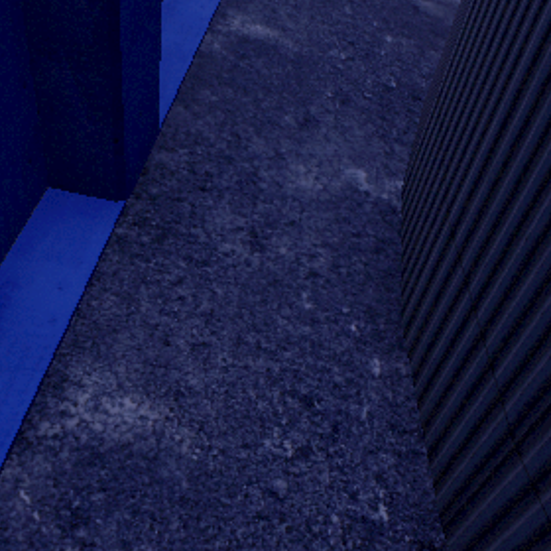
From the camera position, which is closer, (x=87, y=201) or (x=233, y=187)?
(x=87, y=201)

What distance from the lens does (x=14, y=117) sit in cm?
396

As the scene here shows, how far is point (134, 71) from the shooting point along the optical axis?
4299 millimetres

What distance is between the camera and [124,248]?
4.46 meters

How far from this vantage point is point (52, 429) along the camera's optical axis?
351 cm

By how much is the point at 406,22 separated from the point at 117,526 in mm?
6679

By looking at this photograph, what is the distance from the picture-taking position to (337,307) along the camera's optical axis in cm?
436

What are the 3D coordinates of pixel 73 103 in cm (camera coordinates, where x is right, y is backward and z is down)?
(-118, -417, -104)

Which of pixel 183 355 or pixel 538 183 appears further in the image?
pixel 183 355

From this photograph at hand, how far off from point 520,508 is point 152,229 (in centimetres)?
309

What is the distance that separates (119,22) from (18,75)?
0.65m

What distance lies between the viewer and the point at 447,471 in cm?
333

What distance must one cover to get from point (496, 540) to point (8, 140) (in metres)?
3.43

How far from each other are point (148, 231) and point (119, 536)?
7.01 ft

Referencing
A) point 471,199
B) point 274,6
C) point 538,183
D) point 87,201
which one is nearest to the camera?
point 538,183

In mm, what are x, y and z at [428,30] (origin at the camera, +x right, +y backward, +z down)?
(1904, -7669, -2985)

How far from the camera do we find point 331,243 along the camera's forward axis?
4810mm

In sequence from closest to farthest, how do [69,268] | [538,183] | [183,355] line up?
[538,183] < [183,355] < [69,268]

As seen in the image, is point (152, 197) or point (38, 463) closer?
point (38, 463)

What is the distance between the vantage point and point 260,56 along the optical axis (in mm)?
6520

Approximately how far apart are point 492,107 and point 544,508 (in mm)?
2019

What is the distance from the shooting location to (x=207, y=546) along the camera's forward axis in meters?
3.17

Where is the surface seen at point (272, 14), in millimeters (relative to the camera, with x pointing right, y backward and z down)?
(27, -7171, -2840)
